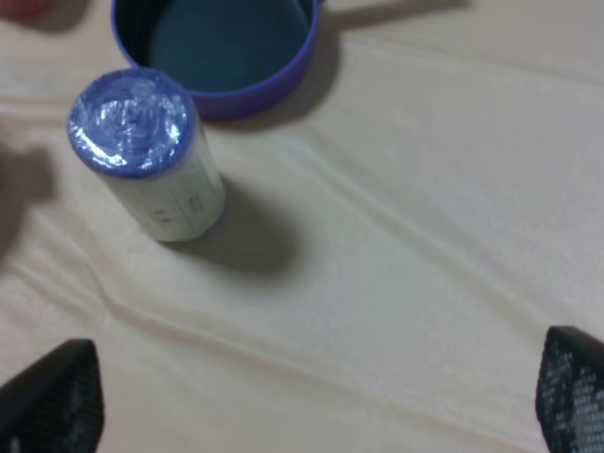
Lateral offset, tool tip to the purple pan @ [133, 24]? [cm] Left by 12.2 cm
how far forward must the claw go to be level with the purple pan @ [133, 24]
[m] ~0.336 m
